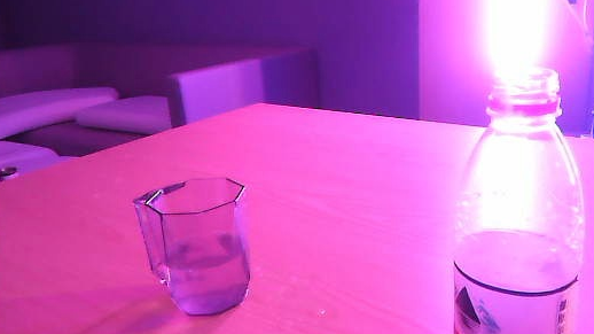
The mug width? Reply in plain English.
Something like 0.084 m.
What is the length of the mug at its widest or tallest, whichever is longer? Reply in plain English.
Approximately 0.119 m.
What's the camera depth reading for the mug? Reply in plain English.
The camera is 0.424 m from the mug.
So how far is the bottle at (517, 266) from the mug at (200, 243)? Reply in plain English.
Somewhere around 0.270 m.
